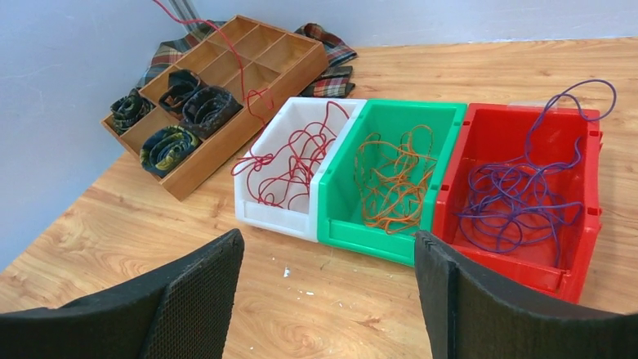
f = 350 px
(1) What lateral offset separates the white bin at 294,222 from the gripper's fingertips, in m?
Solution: Roughly 0.049 m left.
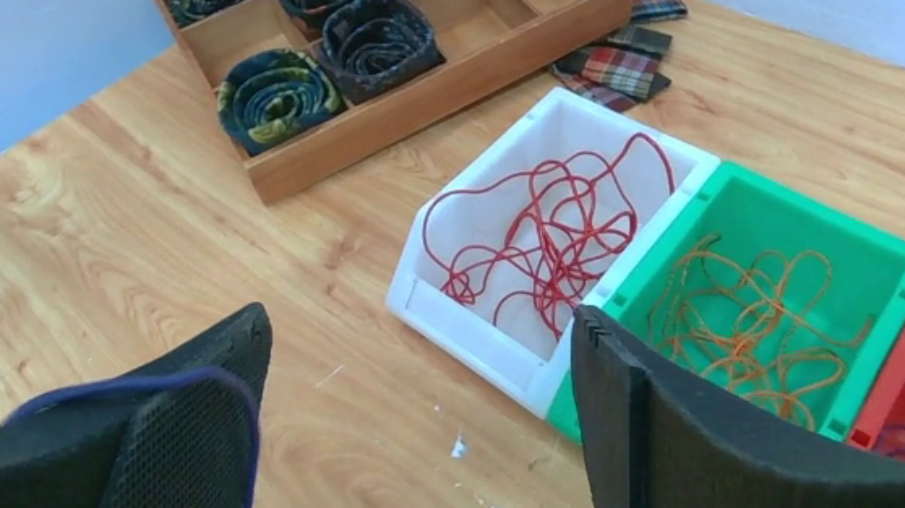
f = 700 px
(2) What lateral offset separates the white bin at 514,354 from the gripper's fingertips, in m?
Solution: Roughly 0.041 m right.
